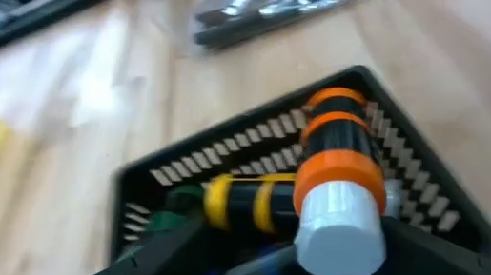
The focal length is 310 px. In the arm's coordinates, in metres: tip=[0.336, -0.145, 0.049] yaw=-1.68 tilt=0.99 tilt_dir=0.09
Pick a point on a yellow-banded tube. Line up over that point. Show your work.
Yellow-banded tube: at (244, 202)
Going straight down, the gripper lands at: (294, 227)
Gap right in the picture: about -0.032 m
Gap up in the picture: about 0.035 m
Picture right, in the arm's axes = (cos(yaw), sin(yaw)) = (cos(-1.68), sin(-1.68)) = (-0.109, -0.994)
Picture up, in the arm's axes = (-sin(yaw), cos(yaw)) = (0.994, -0.109)
Move = gap right * picture right + gap up * picture up = -0.032 * (-0.109, -0.994) + 0.035 * (0.994, -0.109) = (0.038, 0.028) m
Goal = tip + move = (0.336, -0.145) + (0.038, 0.028) = (0.374, -0.117) m
Length of the move = sqrt(0.038^2 + 0.028^2) = 0.047 m
Lined up before moving (within 0.02 m)? 0.047 >= 0.02, so no
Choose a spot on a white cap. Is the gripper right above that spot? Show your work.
White cap: at (341, 233)
Going straight down, the gripper lands at: (294, 227)
Gap right in the picture: about 0.017 m
Gap up in the picture: about -0.010 m
Picture right, in the arm's axes = (cos(yaw), sin(yaw)) = (cos(-1.68), sin(-1.68)) = (-0.109, -0.994)
Picture up, in the arm's axes = (-sin(yaw), cos(yaw)) = (0.994, -0.109)
Move = gap right * picture right + gap up * picture up = 0.017 * (-0.109, -0.994) + (-0.010) * (0.994, -0.109) = (-0.012, -0.016) m
Goal = tip + move = (0.336, -0.145) + (-0.012, -0.016) = (0.324, -0.161) m
Length of the move = sqrt((-0.012)^2 + (-0.016)^2) = 0.02000 m
Lined up (within 0.02 m)? 0.02000 >= 0.02, so no
